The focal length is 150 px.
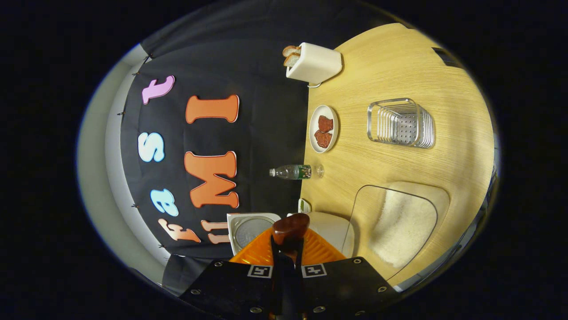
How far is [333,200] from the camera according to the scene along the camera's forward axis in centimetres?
51.9

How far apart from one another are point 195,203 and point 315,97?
0.957 meters

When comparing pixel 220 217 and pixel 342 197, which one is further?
pixel 220 217

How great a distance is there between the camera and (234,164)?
0.722 meters

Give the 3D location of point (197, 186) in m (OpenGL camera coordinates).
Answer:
(-0.508, -0.155, -0.704)

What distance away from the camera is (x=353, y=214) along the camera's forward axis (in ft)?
1.282

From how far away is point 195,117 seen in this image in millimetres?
593

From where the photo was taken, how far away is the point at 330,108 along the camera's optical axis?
18.05 inches

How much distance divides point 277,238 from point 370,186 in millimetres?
332

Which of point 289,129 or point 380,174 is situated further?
point 289,129

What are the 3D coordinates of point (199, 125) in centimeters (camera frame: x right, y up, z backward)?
(-44.1, 22.2, -61.2)

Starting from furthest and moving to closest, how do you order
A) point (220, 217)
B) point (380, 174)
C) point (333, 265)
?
point (220, 217)
point (380, 174)
point (333, 265)

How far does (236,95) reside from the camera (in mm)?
613

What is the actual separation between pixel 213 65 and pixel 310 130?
2.195ft

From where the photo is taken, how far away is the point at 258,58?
1.843 ft

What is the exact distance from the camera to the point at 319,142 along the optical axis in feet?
1.908

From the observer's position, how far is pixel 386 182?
278 millimetres

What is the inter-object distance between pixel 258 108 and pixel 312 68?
1.217 ft

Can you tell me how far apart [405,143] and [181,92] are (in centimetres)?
95.1

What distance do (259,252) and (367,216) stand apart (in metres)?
0.356

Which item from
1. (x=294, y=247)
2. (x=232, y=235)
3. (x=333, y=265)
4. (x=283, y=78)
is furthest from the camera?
(x=283, y=78)

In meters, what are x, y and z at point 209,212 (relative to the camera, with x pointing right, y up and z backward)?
(-0.481, -0.354, -0.771)

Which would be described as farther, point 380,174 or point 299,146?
point 299,146
